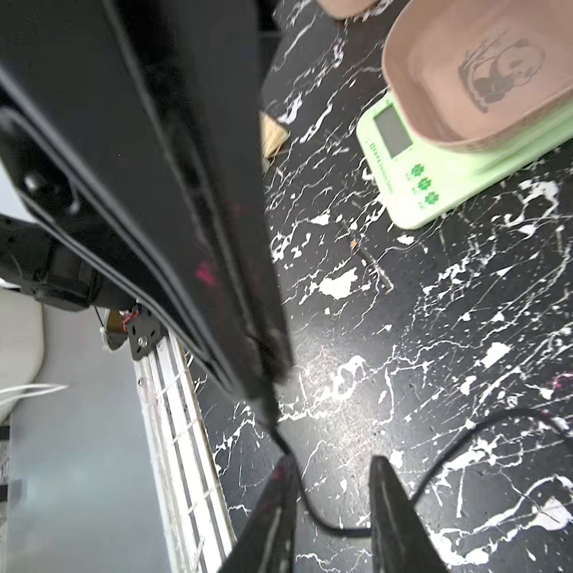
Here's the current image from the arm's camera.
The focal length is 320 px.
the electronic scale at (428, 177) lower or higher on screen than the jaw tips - higher
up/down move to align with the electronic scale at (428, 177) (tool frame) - 4.8 cm up
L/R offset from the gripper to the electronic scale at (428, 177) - 7.5 cm to the right
